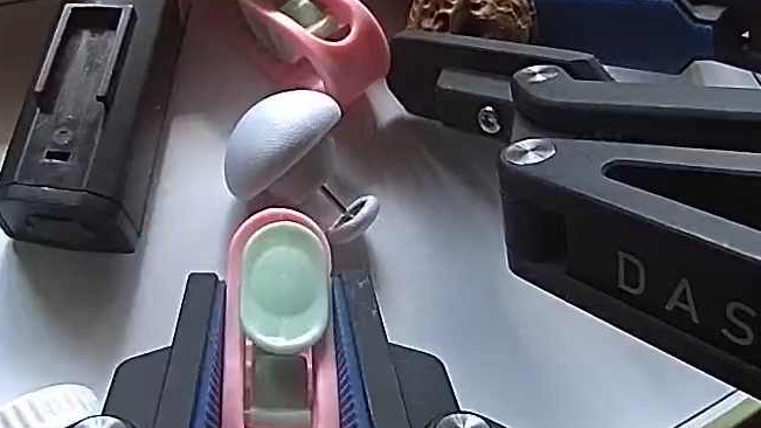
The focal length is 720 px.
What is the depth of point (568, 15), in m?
0.155
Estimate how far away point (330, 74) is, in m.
0.147
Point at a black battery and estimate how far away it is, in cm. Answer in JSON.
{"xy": [83, 157], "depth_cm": 12.4}
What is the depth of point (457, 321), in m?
0.136
